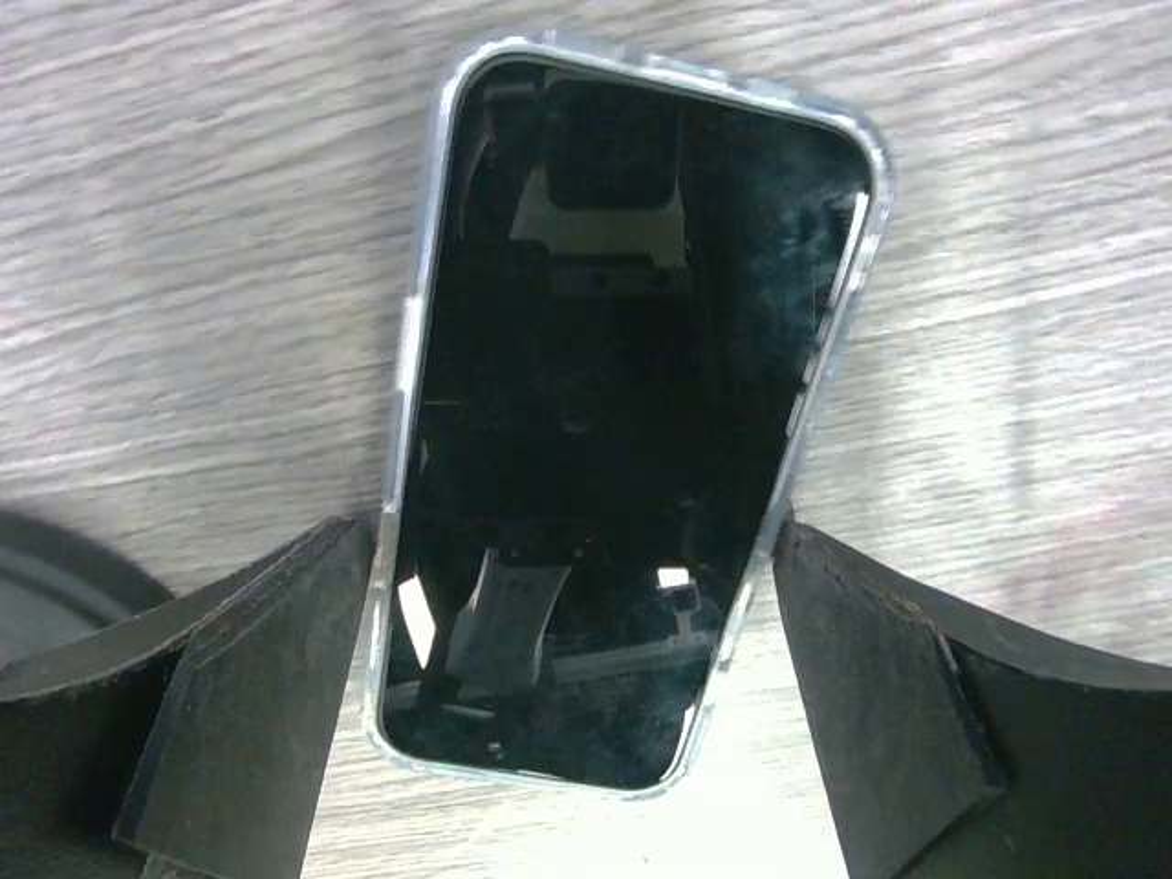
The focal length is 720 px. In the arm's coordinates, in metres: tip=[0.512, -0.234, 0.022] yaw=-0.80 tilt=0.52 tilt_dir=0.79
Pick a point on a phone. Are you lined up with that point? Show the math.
Phone: pixel (623, 422)
Spot straight below the gripper: (571, 531)
Gap right in the picture ≈ 0.010 m
Gap up in the picture ≈ 0.026 m
Picture right, in the arm's axes = (cos(yaw), sin(yaw)) = (cos(-0.80), sin(-0.80)) = (0.697, -0.717)
Picture up, in the arm's axes = (-sin(yaw), cos(yaw)) = (0.717, 0.697)
Move = gap right × picture right + gap up × picture up = 0.010 × (0.697, -0.717) + 0.026 × (0.717, 0.697) = (0.026, 0.011) m
New position = tip + move = (0.512, -0.234) + (0.026, 0.011) = (0.538, -0.223) m
Length of the move = √(0.026² + 0.011²) = 0.028 m
Lined up (within 0.02 m)? 0.028 ≥ 0.02, so no
